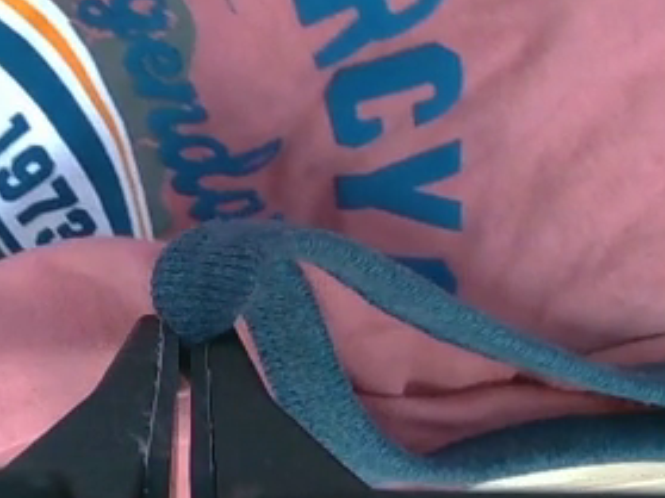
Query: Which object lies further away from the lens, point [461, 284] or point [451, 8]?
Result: point [461, 284]
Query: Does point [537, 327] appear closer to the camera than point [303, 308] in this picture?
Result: nope
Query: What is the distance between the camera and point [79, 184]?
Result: approximately 190 mm
